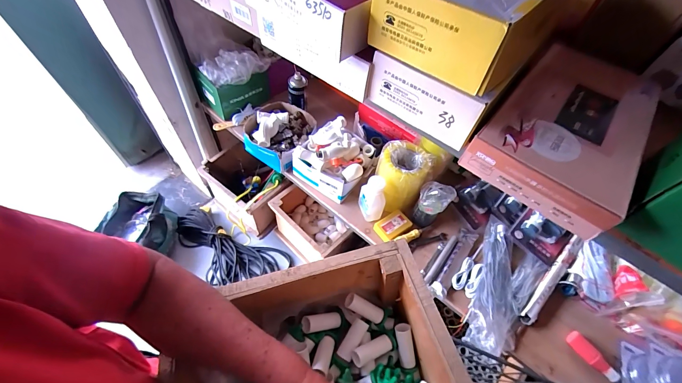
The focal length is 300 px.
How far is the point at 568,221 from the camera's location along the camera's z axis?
371mm

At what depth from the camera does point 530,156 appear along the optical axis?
1.240 feet

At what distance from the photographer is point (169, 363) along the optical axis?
12.96 inches

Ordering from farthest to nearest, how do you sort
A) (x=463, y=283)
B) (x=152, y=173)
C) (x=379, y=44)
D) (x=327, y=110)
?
1. (x=152, y=173)
2. (x=327, y=110)
3. (x=463, y=283)
4. (x=379, y=44)

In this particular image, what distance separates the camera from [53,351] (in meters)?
0.216

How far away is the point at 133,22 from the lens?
2.948 ft

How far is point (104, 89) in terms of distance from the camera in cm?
132.4

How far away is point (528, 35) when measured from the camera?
39.2 cm

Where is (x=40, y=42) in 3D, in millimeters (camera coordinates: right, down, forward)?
(-1158, -574, 1167)

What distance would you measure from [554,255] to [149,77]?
1375 mm

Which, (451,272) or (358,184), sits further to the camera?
(358,184)

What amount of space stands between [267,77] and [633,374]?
1.326m

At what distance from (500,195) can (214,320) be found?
86.5 cm

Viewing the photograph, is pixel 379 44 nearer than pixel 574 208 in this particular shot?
No

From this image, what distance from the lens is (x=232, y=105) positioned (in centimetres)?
111.2

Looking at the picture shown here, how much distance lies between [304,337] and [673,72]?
2.535 ft

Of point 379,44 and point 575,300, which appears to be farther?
point 575,300

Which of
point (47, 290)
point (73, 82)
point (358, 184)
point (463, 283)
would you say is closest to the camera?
point (47, 290)

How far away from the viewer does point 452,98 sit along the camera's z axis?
0.391 m

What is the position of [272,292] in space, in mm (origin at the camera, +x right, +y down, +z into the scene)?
(-87, 127, 381)

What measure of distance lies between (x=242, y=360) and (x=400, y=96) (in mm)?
385

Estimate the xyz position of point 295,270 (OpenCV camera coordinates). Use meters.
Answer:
(-0.058, 0.100, 0.383)

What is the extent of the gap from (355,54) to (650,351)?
3.185 feet
